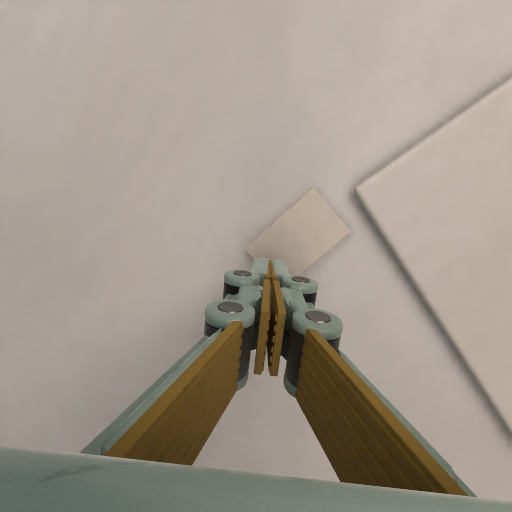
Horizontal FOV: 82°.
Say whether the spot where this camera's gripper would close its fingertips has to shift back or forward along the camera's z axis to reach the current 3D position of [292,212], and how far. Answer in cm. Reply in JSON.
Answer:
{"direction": "forward", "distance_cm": 2.0}

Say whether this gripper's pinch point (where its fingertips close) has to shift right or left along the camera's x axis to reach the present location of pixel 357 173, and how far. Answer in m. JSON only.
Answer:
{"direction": "right", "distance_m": 0.066}

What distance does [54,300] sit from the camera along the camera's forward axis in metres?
0.245

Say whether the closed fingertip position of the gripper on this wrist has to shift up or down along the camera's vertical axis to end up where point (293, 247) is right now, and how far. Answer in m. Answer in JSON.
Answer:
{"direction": "up", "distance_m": 0.029}

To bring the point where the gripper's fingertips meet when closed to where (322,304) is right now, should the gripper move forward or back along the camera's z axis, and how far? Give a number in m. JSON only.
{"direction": "forward", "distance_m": 0.039}

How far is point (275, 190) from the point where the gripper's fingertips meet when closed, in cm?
7.5

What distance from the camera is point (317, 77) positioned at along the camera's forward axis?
20.1 centimetres

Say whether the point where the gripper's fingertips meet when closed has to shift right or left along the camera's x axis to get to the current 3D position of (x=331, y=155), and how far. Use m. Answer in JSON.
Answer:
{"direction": "right", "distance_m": 0.046}

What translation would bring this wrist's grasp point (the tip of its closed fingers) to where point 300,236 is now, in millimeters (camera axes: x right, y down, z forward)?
(26, -38, 24)

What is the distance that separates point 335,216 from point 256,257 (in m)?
0.067

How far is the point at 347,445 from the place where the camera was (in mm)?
83

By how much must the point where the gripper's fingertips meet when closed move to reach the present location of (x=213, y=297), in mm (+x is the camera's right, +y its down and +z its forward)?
(-43, 11, 41)

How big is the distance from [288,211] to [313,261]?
4.3 cm

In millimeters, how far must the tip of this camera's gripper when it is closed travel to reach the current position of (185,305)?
81

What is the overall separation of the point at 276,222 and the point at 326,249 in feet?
0.143

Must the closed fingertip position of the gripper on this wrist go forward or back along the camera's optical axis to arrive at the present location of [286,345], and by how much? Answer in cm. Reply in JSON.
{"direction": "back", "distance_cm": 5.7}

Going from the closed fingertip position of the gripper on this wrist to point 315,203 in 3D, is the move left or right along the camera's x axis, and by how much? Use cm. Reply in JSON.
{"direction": "right", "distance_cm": 3.6}

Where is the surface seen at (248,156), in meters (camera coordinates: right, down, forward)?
(-0.005, -0.073, 0.214)

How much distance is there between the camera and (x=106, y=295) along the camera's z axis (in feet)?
0.796

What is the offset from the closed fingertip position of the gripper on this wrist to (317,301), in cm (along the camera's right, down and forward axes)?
(4.2, 1.4, 3.8)
